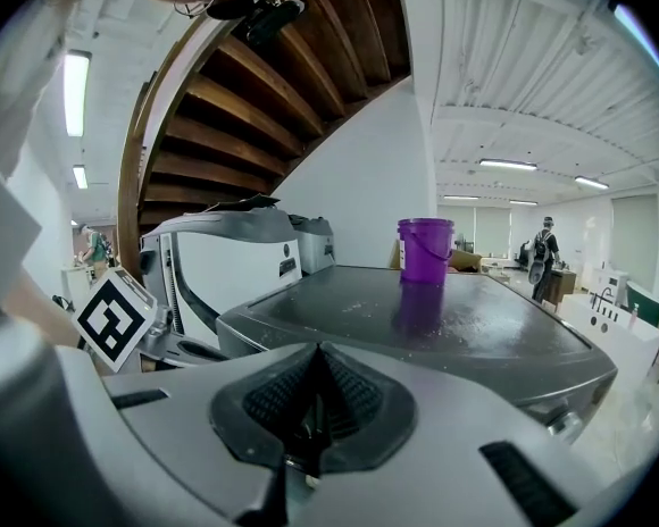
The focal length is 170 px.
est. distance the purple bucket at <426, 249> to the point at <383, 193>:
3.7 feet
est. distance the point at <388, 201> to the point at <443, 124>:
5.1 feet
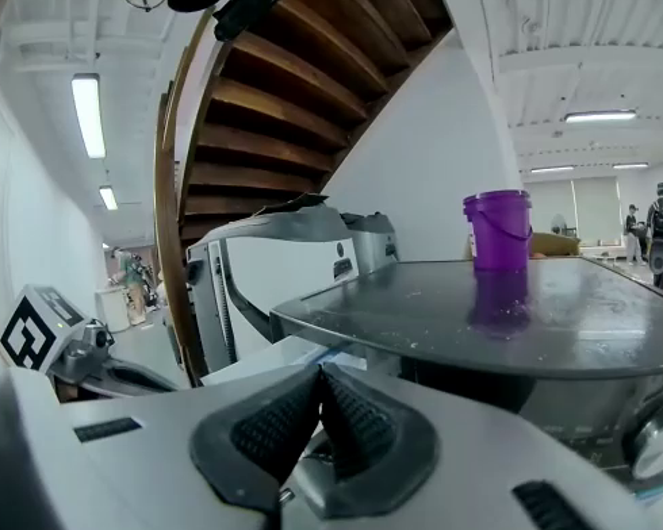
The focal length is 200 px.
est. distance the point at <334, 149> to the purple bucket at <497, 231>:
5.3 feet
est. distance the point at <236, 181> to the point at <487, 148>:
5.8 feet
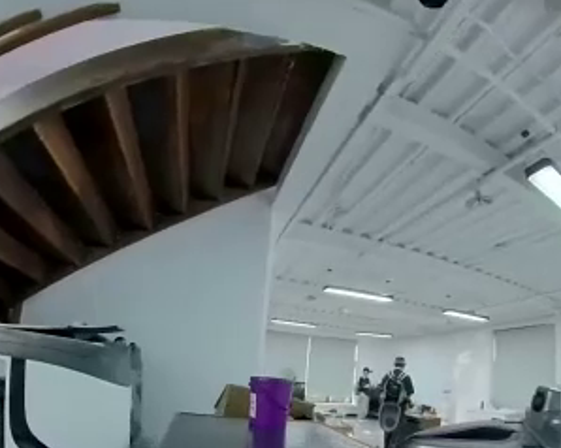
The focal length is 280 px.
est. distance the purple cup at <270, 413> to the point at <81, 98>:
4.2 feet
est. distance the wooden staircase at <25, 127> to the point at <296, 76>:
4.3 feet
